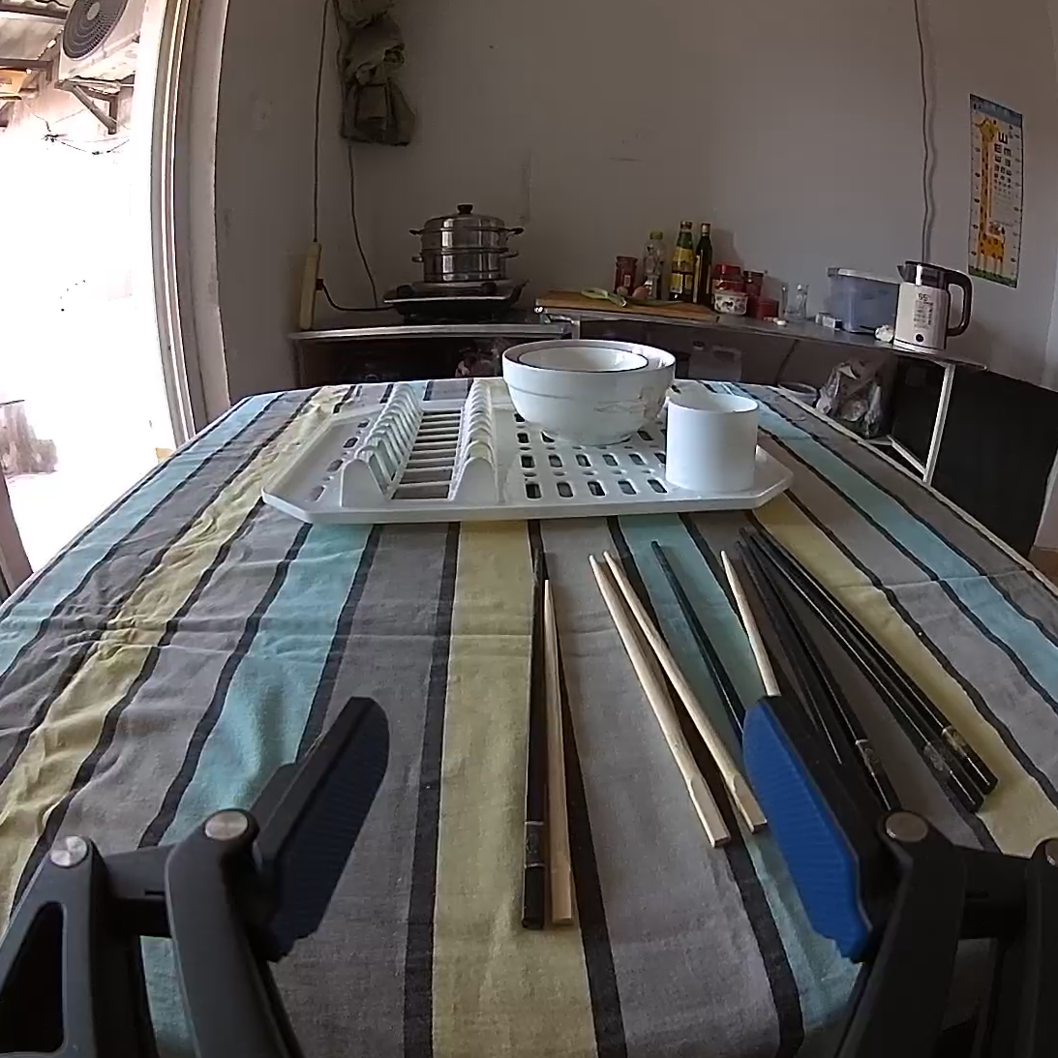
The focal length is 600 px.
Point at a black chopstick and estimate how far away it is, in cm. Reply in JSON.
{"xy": [692, 618], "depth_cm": 29.5}
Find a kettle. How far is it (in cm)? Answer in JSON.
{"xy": [928, 286], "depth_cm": 120.3}
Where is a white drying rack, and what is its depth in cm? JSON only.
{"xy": [407, 461], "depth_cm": 47.4}
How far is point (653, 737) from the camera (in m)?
0.227
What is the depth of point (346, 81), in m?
1.299
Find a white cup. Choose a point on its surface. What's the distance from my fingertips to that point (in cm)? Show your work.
Where the fingertips would meet: at (561, 702), depth ≈ 13.1 cm
White cup: at (713, 430), depth ≈ 39.6 cm
Forward = object depth − fingertip depth = 39.6 − 13.1 = 26.5 cm
Right of the fingertips ≈ 10.5 cm
Down from the fingertips ≈ -11.5 cm
Total distance = √(forward² + right² + down²) = √(26.5² + 10.5² + (-11.5)²) = 30.7 cm
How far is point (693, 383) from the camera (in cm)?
77.0
